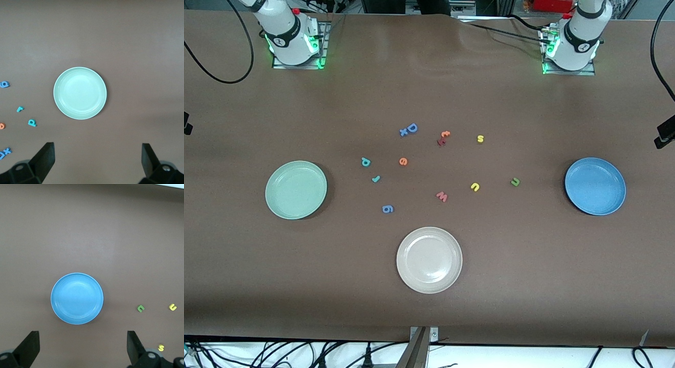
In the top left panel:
Aligning the TCP with the green plate seen at (80, 93) requires a shift to the left.
Along the gripper's pointing direction, the green plate seen at (80, 93) lies ahead of the fingertips by 0.41 meters.
